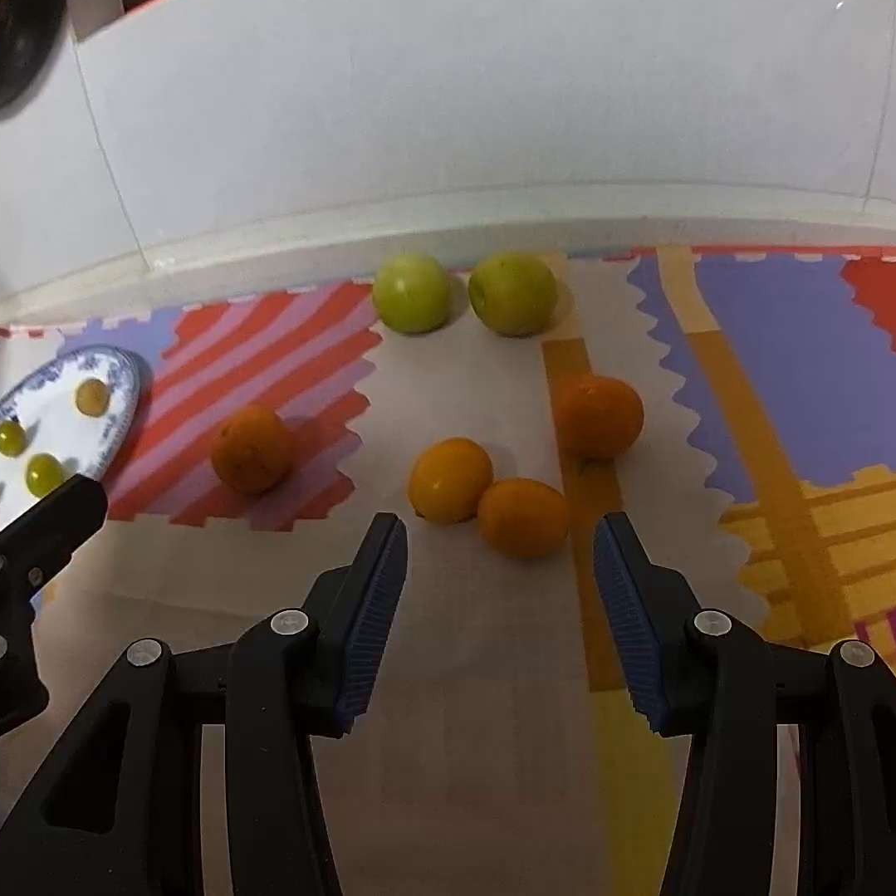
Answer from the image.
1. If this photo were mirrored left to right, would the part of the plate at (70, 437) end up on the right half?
yes
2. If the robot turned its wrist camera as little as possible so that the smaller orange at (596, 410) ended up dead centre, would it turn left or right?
right
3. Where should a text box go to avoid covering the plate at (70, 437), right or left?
right
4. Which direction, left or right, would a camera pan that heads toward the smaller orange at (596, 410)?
right
